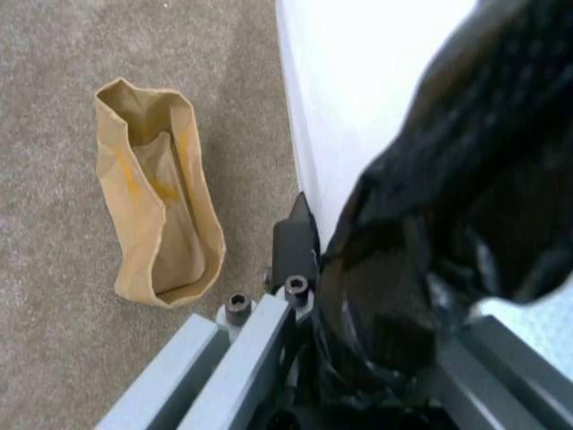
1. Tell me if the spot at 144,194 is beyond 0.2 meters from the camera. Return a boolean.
true
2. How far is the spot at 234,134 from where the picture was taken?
0.380 meters
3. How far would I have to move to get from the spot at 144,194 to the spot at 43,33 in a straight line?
0.205 meters
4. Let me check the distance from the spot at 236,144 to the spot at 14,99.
0.235 meters
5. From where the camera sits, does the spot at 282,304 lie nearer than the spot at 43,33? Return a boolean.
true
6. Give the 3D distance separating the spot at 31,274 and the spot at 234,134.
0.238 meters
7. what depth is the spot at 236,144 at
0.377 meters
